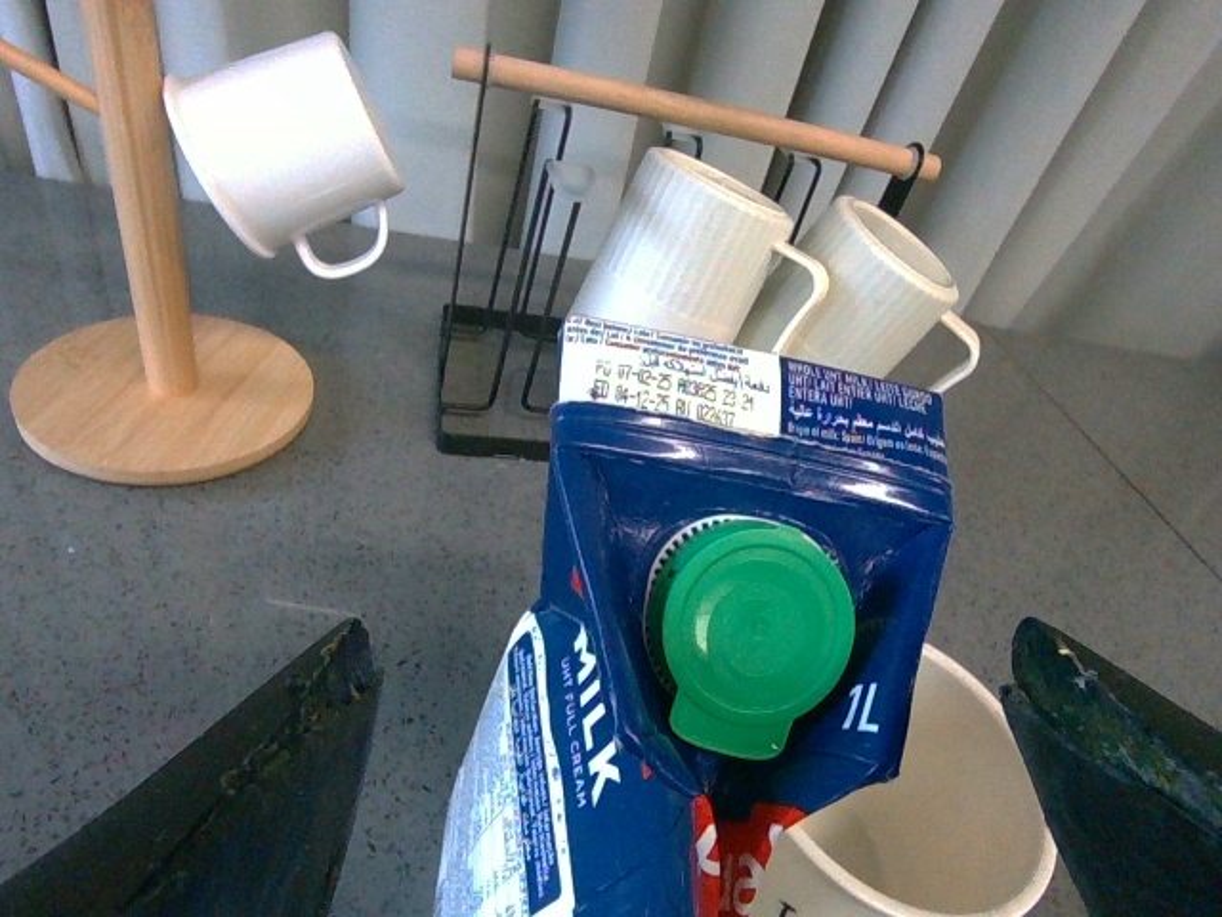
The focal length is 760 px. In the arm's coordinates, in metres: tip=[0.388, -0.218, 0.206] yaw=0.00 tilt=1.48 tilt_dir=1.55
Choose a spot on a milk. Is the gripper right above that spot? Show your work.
Milk: pixel (745, 497)
Spot straight below the gripper: (671, 643)
Offset right in the image ≈ 0.009 m
Offset up in the image ≈ 0.019 m
Image right, in the arm's axes = (cos(yaw), sin(yaw)) = (cos(0.00), sin(0.00)) = (1.000, 0.000)
Image up, in the arm's axes = (-sin(yaw), cos(yaw)) = (0.000, 1.000)
Move = offset right × image right + offset up × image up = 0.009 × (1.000, 0.000) + 0.019 × (0.000, 1.000) = (0.009, 0.019) m
New position = tip + move = (0.388, -0.218) + (0.009, 0.019) = (0.397, -0.199) m
Distance to move = √(0.009² + 0.019²) = 0.021 m
Lined up (within 0.02 m)? 0.021 ≥ 0.02, so no
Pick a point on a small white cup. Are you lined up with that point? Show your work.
Small white cup: pixel (285, 146)
Spot straight below the gripper: (671, 643)
Offset right in the image ≈ -0.131 m
Offset up in the image ≈ 0.235 m
Image right, in the arm's axes = (cos(yaw), sin(yaw)) = (cos(0.00), sin(0.00)) = (1.000, 0.000)
Image up, in the arm's axes = (-sin(yaw), cos(yaw)) = (0.000, 1.000)
Move = offset right × image right + offset up × image up = -0.131 × (1.000, 0.000) + 0.235 × (0.000, 1.000) = (-0.131, 0.235) m
New position = tip + move = (0.388, -0.218) + (-0.131, 0.235) = (0.257, 0.017) m
Distance to move = √((-0.131)² + 0.235²) = 0.269 m
Lined up (within 0.02 m)? 0.269 ≥ 0.02, so no
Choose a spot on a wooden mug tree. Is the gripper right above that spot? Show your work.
Wooden mug tree: pixel (153, 285)
Spot straight below the gripper: (671, 643)
Offset right in the image ≈ -0.185 m
Offset up in the image ≈ 0.240 m
Image right, in the arm's axes = (cos(yaw), sin(yaw)) = (cos(0.00), sin(0.00)) = (1.000, 0.000)
Image up, in the arm's axes = (-sin(yaw), cos(yaw)) = (0.000, 1.000)
Move = offset right × image right + offset up × image up = -0.185 × (1.000, 0.000) + 0.240 × (0.000, 1.000) = (-0.185, 0.240) m
New position = tip + move = (0.388, -0.218) + (-0.185, 0.240) = (0.203, 0.022) m
Distance to move = √((-0.185)² + 0.240²) = 0.303 m
Lined up (within 0.02 m)? 0.303 ≥ 0.02, so no
